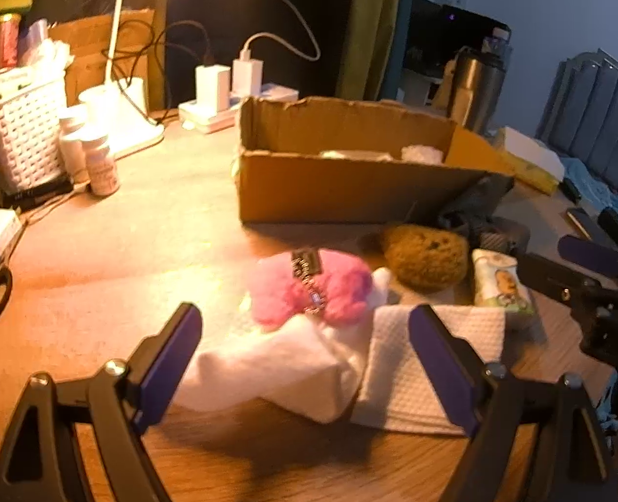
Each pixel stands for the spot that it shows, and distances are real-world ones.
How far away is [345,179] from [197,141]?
0.218m

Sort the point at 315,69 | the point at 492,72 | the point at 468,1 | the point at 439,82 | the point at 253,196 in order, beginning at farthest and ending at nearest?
1. the point at 468,1
2. the point at 439,82
3. the point at 315,69
4. the point at 492,72
5. the point at 253,196

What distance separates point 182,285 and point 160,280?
16 millimetres

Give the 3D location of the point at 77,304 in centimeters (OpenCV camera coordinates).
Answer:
(-15.5, 4.0, 15.5)

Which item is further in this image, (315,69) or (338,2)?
(315,69)

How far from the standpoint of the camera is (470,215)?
238 millimetres

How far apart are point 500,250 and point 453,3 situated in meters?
2.063

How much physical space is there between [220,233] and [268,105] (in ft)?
0.475

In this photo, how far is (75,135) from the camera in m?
0.209

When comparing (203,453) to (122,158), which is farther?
(122,158)

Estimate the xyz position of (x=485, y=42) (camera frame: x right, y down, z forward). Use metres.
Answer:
(0.347, -0.394, 0.396)

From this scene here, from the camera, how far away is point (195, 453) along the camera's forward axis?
0.375ft

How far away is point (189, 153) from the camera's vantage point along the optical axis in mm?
310

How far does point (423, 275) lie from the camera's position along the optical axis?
0.197 metres

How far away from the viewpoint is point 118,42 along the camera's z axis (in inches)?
10.10

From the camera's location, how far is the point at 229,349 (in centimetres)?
11.4

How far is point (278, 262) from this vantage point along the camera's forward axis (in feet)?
0.558

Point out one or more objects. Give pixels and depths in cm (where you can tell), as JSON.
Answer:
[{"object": "brown plush", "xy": [422, 256], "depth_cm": 19.7}, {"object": "white basket", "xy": [26, 133]}, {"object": "cardboard box", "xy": [353, 187], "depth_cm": 21.8}, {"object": "power strip", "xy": [226, 109], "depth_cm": 35.1}, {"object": "folded white towel", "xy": [408, 377], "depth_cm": 15.3}, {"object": "cartoon chick", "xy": [500, 280], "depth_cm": 19.1}]
